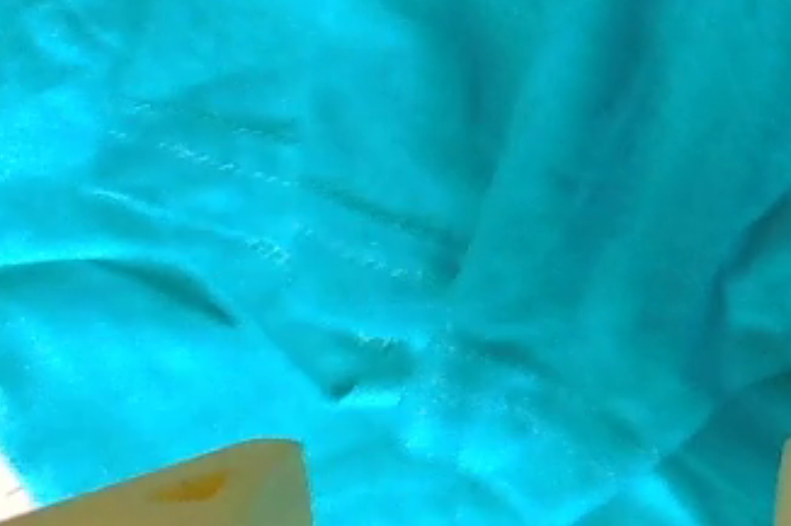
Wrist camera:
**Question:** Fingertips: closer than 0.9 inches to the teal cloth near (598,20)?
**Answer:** No.

